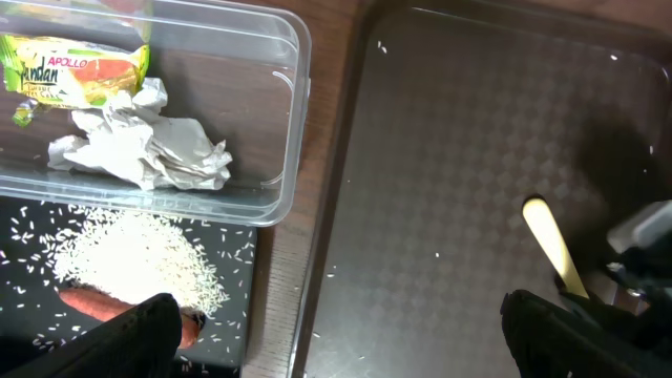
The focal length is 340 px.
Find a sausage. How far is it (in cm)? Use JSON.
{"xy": [106, 306], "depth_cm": 31.0}
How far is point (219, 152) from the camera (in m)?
0.282
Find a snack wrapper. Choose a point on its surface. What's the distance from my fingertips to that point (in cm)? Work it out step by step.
Where the fingertips would meet: pixel (335, 310), depth ≈ 9.5 cm
Snack wrapper: pixel (79, 74), depth ≈ 27.8 cm
Ahead = object depth − fingertip depth = 27.8 − 9.5 = 18.3 cm
Right of the fingertips ≈ -21.3 cm
Down from the fingertips ≈ -12.9 cm
Straight-line distance = √(ahead² + right² + down²) = √(18.3² + (-21.3)² + (-12.9)²) = 30.9 cm
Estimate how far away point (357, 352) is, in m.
0.323
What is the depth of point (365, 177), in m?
0.308
